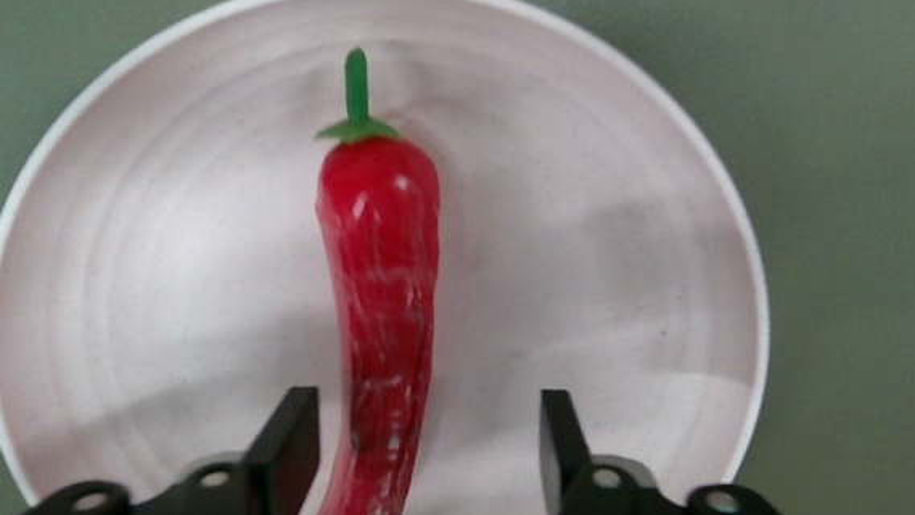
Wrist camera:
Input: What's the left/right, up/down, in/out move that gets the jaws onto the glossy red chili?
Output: left by 1.1cm, then up by 3.8cm, then back by 1.3cm
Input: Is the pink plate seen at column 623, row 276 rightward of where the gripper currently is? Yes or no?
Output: yes
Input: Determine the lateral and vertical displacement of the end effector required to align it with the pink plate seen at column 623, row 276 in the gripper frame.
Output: right by 5.2cm, then up by 3.7cm
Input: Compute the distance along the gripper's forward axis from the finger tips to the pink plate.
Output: about 0.8cm
